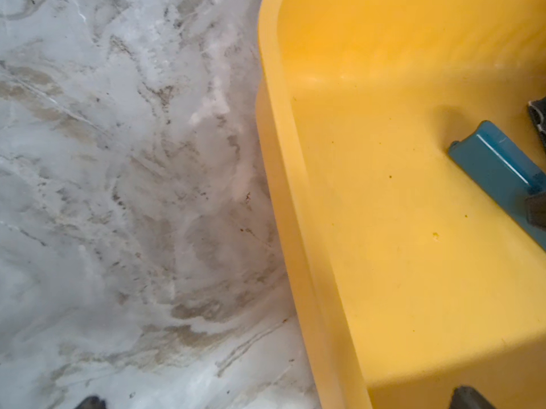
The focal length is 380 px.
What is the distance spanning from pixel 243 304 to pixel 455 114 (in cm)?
18.0

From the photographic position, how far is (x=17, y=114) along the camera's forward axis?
0.185 meters

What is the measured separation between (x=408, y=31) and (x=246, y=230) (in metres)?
0.143

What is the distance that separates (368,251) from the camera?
0.670 feet

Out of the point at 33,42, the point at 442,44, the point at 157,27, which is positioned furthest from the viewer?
the point at 442,44

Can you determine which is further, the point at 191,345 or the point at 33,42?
the point at 33,42

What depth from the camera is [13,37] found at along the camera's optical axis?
19.5 centimetres

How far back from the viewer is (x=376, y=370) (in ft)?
0.608

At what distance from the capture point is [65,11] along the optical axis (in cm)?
20.7

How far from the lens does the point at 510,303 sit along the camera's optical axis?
8.64 inches

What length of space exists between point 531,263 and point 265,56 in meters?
0.200

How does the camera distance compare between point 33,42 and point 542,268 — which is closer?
point 33,42

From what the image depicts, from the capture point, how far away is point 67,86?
195mm

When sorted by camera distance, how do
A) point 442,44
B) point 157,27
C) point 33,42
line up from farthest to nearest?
point 442,44, point 157,27, point 33,42

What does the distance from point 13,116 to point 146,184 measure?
0.070m

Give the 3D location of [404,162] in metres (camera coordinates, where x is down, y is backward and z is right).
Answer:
(-0.023, -0.228, 0.078)

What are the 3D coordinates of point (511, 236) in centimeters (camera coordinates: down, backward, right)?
(1.8, -23.4, 14.5)

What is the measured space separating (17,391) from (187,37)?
7.22 inches

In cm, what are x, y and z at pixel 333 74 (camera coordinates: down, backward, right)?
(-7.3, -22.8, 3.6)

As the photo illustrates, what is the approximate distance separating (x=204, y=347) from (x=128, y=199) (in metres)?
0.075

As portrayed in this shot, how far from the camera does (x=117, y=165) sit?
0.191 m

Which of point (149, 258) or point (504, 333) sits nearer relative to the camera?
point (149, 258)

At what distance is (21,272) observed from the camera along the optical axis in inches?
6.57
